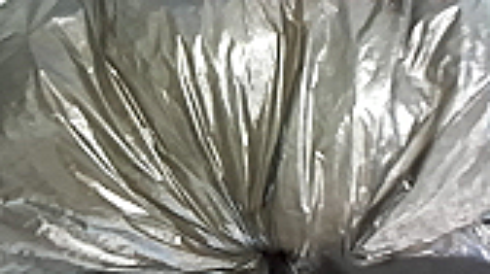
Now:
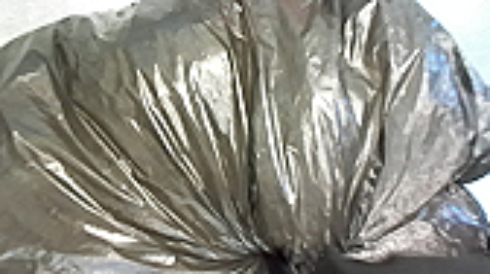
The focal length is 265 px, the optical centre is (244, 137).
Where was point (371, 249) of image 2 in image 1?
out of view
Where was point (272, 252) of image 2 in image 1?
moved
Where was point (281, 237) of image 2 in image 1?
moved
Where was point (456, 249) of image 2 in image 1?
out of view
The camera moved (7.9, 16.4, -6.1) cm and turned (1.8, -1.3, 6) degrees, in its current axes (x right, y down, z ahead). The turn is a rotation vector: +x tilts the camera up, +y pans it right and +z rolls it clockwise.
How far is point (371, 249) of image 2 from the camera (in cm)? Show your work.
Match in image 1: out of view, so can't triangulate
Depth: about 12.6 cm
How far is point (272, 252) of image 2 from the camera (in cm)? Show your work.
Match in image 1: it moved, so can't triangulate
Depth: about 12.5 cm
